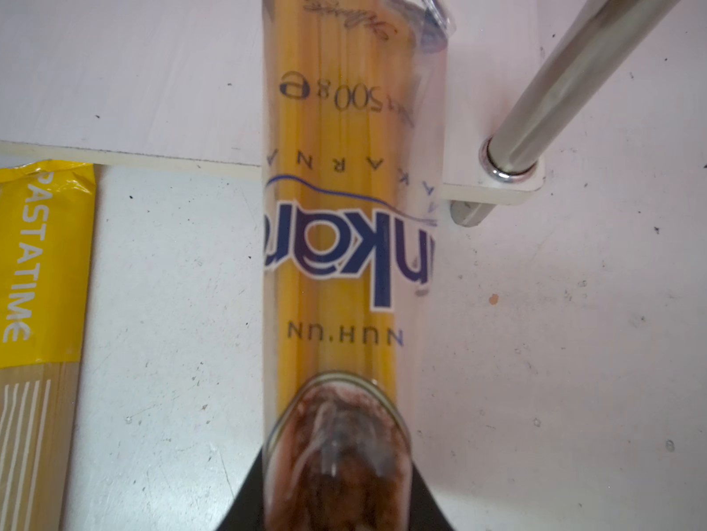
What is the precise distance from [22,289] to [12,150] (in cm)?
9.1

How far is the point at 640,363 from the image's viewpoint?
0.21 m

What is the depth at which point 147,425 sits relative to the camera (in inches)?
7.63

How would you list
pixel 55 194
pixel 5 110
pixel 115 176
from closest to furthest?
pixel 5 110 < pixel 55 194 < pixel 115 176

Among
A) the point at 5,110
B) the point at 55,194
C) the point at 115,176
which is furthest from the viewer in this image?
the point at 115,176

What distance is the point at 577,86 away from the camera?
0.12 m

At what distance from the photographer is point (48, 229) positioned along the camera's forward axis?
0.671 ft

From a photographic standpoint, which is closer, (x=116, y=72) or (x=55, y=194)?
(x=116, y=72)

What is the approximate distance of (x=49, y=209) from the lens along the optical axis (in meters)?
0.21

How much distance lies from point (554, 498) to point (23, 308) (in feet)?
1.20

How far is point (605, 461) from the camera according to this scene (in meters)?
0.20

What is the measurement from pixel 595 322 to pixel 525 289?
48 millimetres

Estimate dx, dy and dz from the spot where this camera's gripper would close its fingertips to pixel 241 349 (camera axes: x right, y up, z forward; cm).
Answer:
(-7.2, -0.7, 11.4)

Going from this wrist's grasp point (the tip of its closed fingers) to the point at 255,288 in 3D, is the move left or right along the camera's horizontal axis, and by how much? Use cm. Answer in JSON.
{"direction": "left", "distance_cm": 6.6}

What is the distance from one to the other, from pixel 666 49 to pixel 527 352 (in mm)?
284

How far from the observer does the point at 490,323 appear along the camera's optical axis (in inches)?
8.62

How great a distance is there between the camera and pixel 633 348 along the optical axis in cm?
21.6

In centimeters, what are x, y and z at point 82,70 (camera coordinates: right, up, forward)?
(-19.2, 13.0, 19.3)

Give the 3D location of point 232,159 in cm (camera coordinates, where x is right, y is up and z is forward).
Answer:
(-7.5, 6.1, 17.6)

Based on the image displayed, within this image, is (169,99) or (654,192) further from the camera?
(654,192)

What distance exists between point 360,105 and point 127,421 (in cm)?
24.2

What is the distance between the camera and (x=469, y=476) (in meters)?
0.20

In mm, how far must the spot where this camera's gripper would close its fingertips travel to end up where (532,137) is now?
151

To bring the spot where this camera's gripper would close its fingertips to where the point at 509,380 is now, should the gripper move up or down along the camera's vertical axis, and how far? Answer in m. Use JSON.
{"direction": "down", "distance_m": 0.022}

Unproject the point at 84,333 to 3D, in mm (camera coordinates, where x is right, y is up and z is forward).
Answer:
(-204, -48, 208)

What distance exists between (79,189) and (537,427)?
0.38 m

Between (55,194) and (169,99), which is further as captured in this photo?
(55,194)
